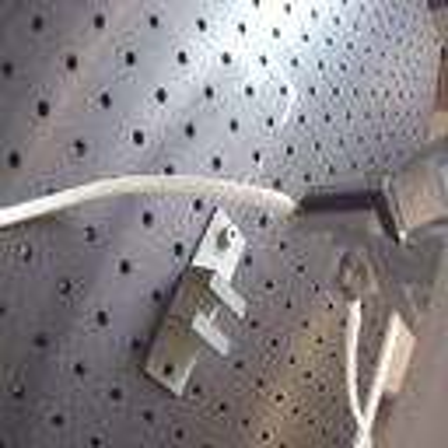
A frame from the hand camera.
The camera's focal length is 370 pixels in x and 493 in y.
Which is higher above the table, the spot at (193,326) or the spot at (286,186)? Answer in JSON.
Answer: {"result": "spot at (193,326)"}
